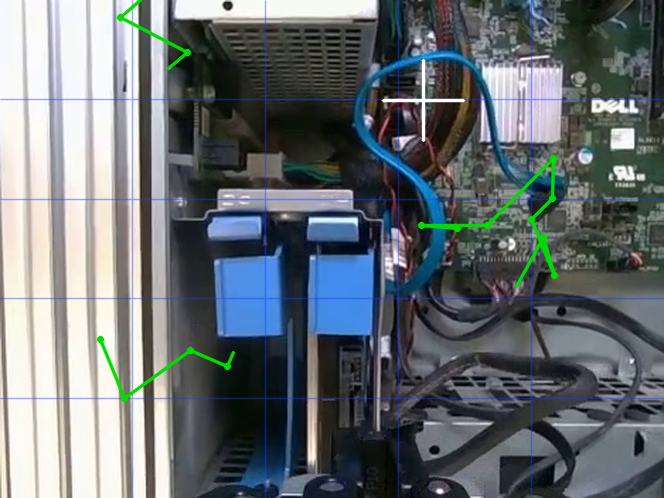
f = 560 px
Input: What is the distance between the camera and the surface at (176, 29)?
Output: Somewhere near 17.8 cm.
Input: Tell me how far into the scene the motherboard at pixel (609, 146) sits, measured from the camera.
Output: The motherboard at pixel (609, 146) sits about 31.6 cm away.
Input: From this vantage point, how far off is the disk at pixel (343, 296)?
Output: Approximately 18.2 cm.
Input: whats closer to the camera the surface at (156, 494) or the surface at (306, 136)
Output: The surface at (156, 494) is the nearer one.
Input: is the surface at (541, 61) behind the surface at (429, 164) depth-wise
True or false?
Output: true
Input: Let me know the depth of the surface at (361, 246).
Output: The camera is 18.7 cm from the surface at (361, 246).
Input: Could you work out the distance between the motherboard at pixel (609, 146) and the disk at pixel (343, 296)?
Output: Approximately 21.4 cm.
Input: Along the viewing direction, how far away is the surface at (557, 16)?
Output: Around 31.4 cm.
